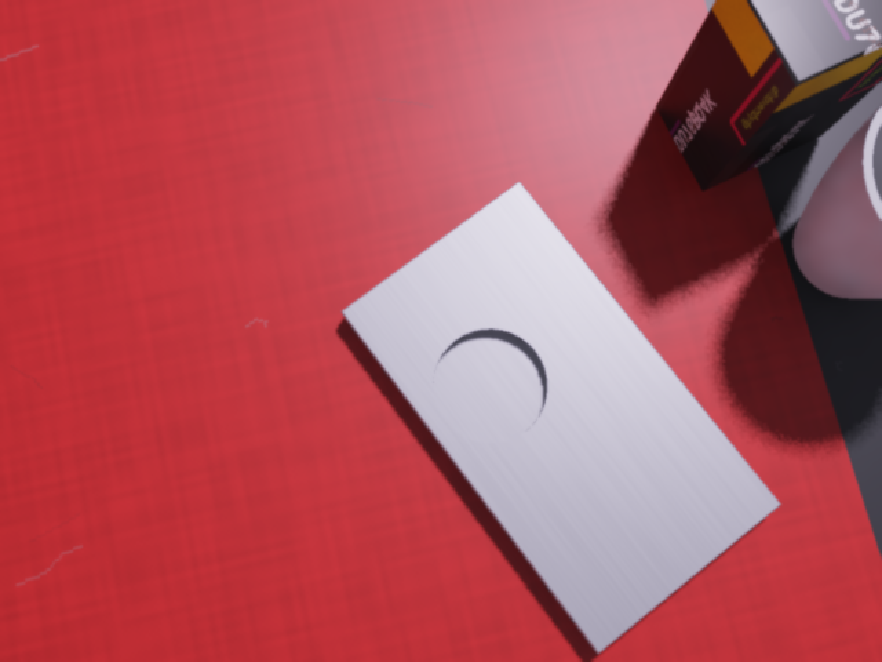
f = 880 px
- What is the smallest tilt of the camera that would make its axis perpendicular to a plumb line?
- 80°
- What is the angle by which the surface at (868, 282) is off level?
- 82°
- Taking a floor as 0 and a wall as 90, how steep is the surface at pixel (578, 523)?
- 0°
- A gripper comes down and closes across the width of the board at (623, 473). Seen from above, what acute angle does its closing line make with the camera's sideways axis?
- 38°
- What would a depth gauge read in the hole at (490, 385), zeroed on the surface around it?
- 5 mm
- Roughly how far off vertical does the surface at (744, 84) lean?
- 0°
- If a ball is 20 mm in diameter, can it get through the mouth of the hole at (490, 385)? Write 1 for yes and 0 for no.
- 1
